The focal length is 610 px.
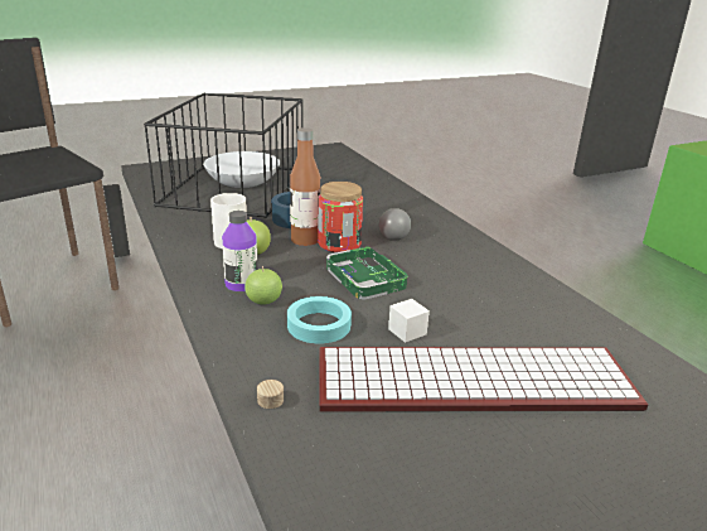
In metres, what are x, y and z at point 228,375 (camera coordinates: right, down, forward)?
(-0.177, 0.155, 0.855)

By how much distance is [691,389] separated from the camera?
86.8cm

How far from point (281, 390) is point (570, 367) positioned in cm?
41.0

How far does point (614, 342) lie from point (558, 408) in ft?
0.717

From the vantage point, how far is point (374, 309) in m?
1.026

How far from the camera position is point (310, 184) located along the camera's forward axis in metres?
1.181

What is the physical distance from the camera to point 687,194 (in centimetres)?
253.5

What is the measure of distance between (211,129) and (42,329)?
1144mm

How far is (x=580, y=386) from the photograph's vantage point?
0.836 m

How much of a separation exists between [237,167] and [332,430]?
1007 mm

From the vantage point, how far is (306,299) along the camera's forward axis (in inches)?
39.40

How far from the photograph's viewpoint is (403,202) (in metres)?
1.471

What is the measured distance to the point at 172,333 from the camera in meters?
2.007

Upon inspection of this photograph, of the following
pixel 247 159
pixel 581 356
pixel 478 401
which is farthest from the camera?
pixel 247 159

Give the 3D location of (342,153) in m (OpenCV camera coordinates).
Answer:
(-0.035, -0.335, 1.812)

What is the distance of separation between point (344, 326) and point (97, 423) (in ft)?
3.319

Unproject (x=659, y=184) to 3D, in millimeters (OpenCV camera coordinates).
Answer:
(1311, -346, 2643)

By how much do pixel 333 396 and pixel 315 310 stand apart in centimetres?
23.5

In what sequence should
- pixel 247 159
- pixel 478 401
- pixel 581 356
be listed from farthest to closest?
pixel 247 159
pixel 581 356
pixel 478 401

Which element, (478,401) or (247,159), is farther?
(247,159)

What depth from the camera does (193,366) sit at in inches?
73.02

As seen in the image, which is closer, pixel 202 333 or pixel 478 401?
pixel 478 401
